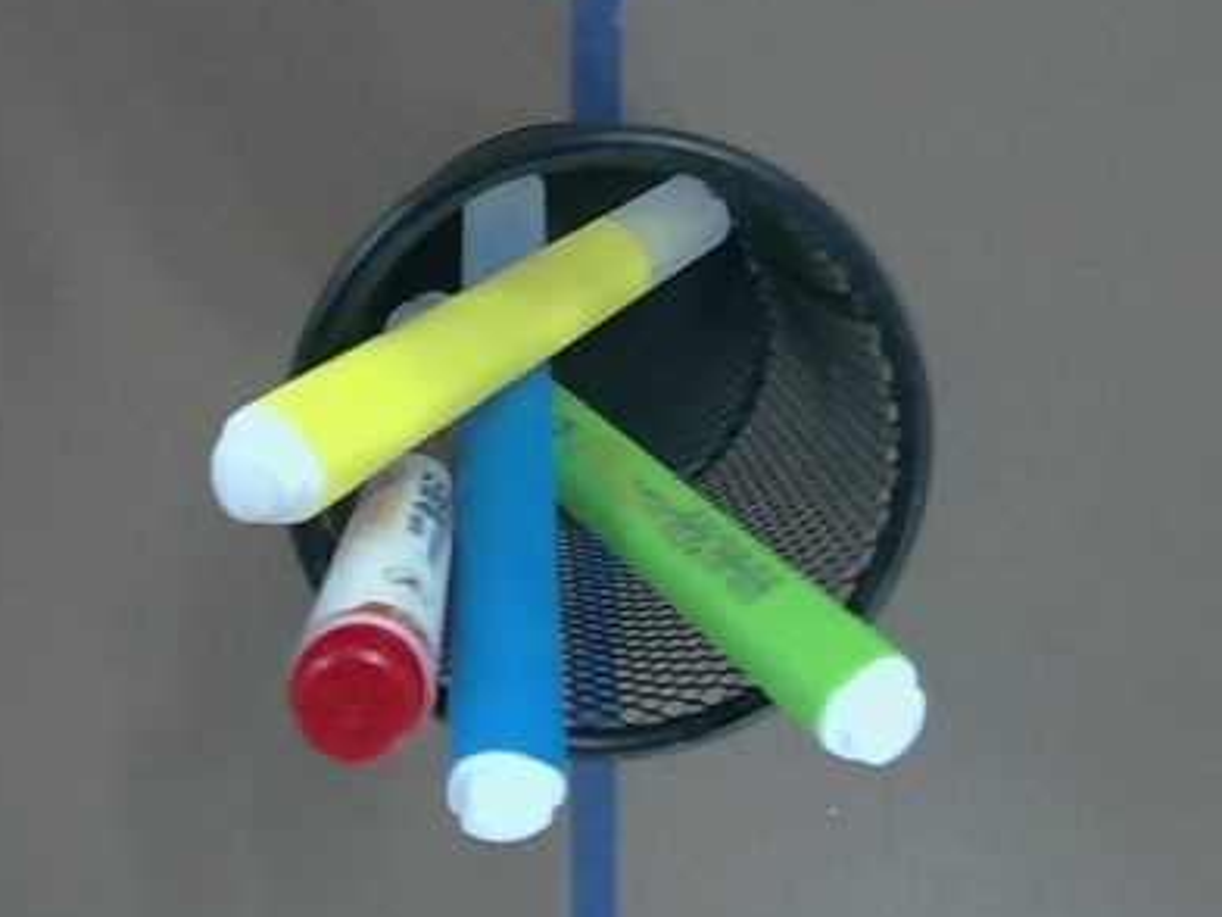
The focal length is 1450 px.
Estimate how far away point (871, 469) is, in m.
0.21
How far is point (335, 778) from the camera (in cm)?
31.0
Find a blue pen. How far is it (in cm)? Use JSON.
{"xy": [506, 575], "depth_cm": 20.0}
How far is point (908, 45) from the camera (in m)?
0.28
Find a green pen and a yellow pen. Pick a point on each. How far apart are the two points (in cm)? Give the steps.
Green pen: at (734, 575), depth ≈ 20.2 cm
Yellow pen: at (469, 347), depth ≈ 20.4 cm
Difference in the image plane ≈ 4.9 cm
Depth difference = 20.4 - 20.2 = 0.2 cm
Total distance = √(difference in the image plane² + depth difference²) = √(4.9² + 0.2²) = 4.9 cm
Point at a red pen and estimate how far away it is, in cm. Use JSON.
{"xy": [375, 619], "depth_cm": 15.7}
